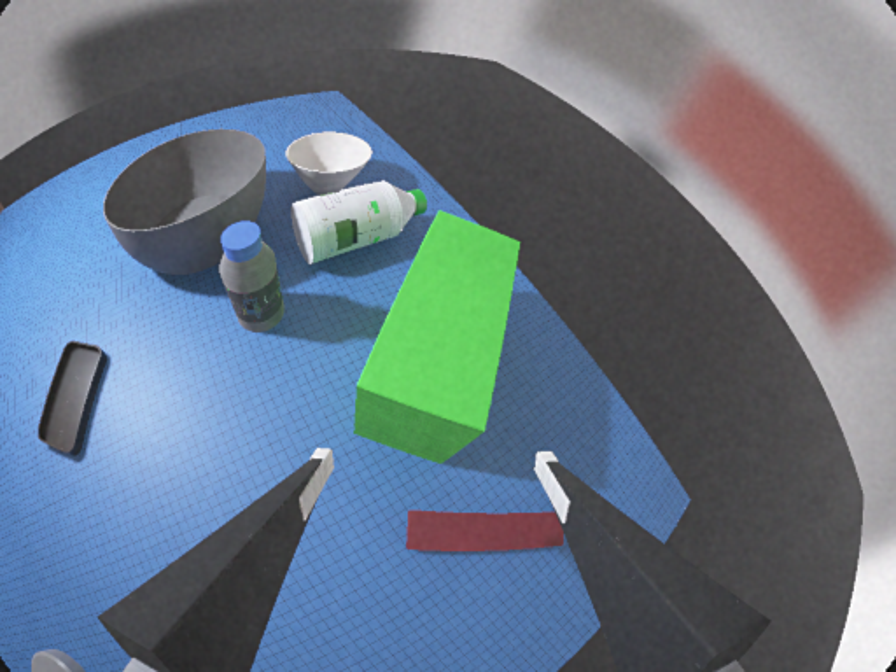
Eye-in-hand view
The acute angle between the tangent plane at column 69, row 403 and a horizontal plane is 0°.
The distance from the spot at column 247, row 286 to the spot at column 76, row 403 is 9 inches.
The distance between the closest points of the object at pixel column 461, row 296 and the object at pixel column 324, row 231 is 2 inches.
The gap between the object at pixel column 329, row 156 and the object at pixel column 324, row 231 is 1 inch.
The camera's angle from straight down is 35°.
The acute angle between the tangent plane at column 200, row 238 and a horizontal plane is 84°.
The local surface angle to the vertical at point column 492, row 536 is 90°.
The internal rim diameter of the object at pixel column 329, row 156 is 4 inches.
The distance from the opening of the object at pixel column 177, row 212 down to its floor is 3 inches.
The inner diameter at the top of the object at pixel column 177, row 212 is 7 inches.
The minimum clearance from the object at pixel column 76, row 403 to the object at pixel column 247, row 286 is 6 inches.
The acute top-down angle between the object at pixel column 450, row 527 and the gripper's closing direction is 2°.
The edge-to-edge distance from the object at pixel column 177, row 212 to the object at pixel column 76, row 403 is 4 inches.
